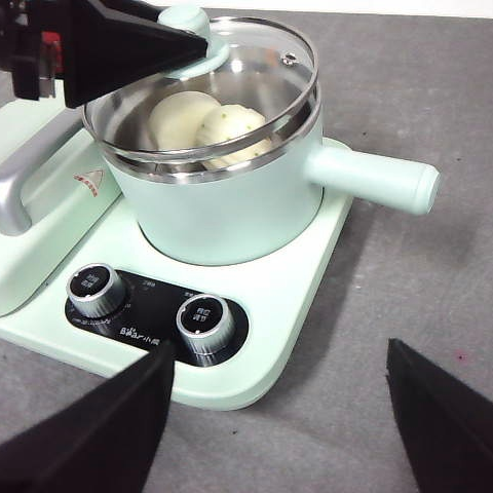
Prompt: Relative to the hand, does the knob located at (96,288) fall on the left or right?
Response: Left.

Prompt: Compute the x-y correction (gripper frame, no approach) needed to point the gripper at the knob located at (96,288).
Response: Left: 12.1 centimeters; down: 6.5 centimeters.

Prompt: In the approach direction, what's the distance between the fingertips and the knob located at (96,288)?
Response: 17.2 centimeters.

